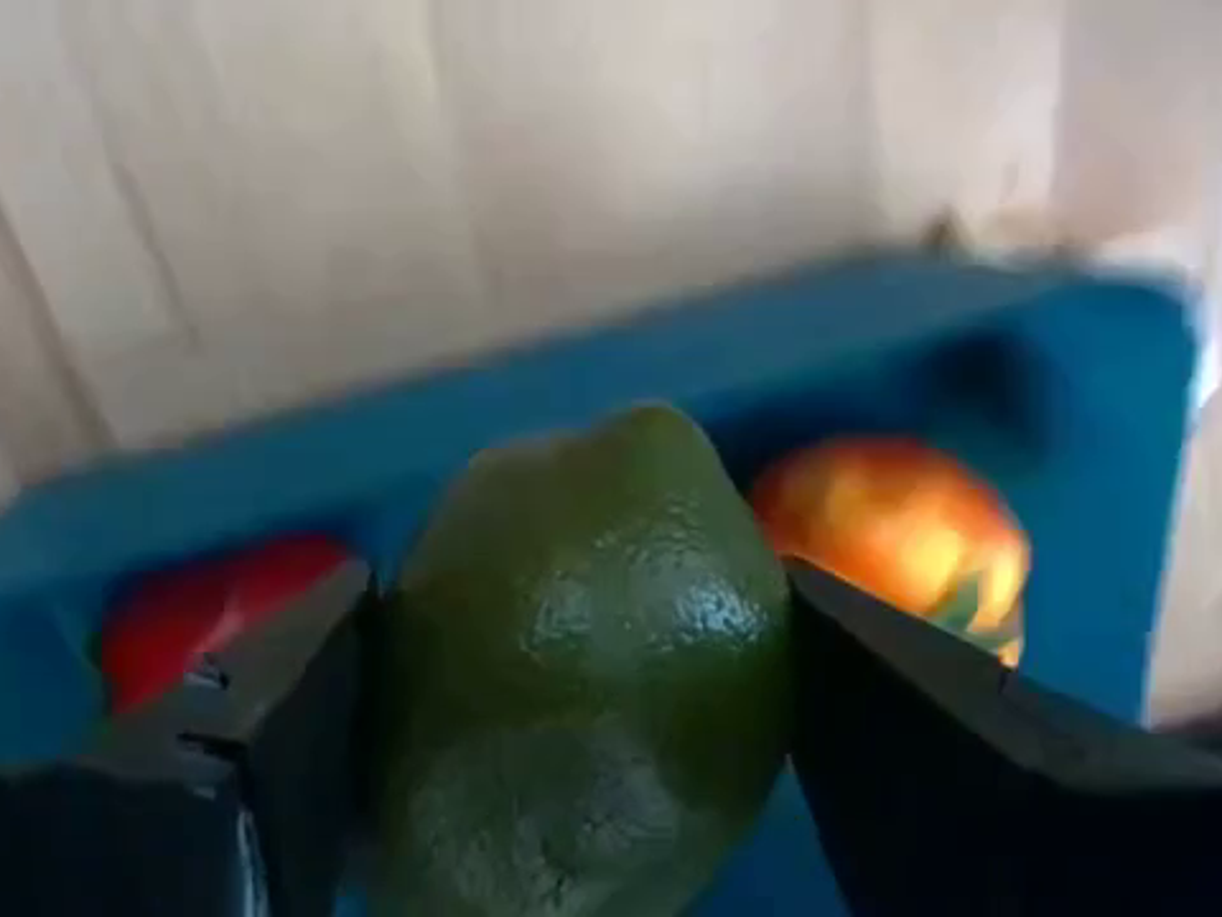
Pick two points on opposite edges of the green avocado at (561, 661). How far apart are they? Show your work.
Real span ≈ 4.3 cm
Edge pixels: (385, 661), (790, 661)
Span in the image = 790 − 385 = 405 px
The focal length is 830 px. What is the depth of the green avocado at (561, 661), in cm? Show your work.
Depth = focal length × real span / span in the image = 830 × 4.3 / 405 = 8.8 cm
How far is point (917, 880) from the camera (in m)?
0.07
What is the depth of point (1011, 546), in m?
0.18
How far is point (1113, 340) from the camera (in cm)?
16.2
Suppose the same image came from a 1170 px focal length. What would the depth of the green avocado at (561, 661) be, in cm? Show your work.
Depth = focal length × real span / span in the image = 1170 × 4.3 / 405 = 12.4 cm
